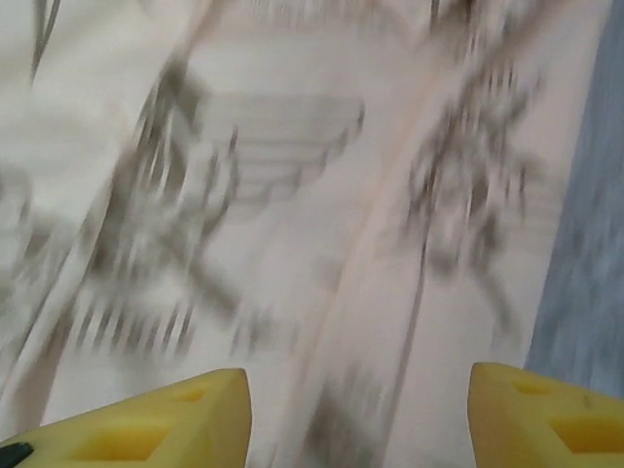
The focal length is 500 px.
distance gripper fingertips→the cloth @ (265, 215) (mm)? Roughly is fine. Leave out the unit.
101
